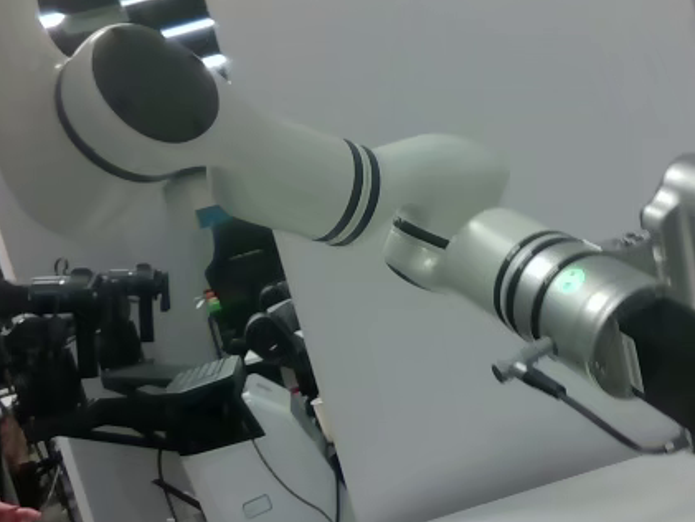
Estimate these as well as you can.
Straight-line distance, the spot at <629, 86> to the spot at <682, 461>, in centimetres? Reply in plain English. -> A string stretched from the spot at <629, 86> to the spot at <682, 461> would measure 32.3 centimetres.
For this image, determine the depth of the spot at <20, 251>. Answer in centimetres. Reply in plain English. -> Looking through the camera, the spot at <20, 251> is about 345.4 centimetres away.
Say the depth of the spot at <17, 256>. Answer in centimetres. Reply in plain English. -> Looking through the camera, the spot at <17, 256> is about 342.5 centimetres away.
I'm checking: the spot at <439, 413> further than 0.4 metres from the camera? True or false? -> True
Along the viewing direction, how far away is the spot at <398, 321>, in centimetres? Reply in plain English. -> Measured from the camera, the spot at <398, 321> is 87.5 centimetres away.
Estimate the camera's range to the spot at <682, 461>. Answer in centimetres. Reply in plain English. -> The depth of the spot at <682, 461> is 81.3 centimetres.
